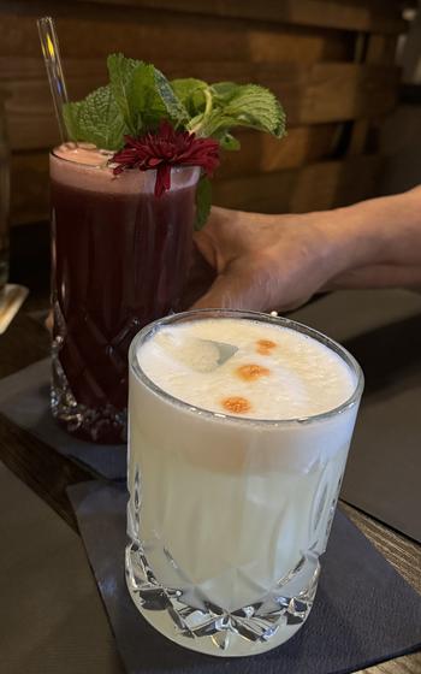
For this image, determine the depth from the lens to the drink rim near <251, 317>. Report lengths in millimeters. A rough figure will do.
476 millimeters
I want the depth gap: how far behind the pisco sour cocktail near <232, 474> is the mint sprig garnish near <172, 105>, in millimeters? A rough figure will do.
76 millimeters
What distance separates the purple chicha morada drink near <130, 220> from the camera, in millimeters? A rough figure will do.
509 millimeters
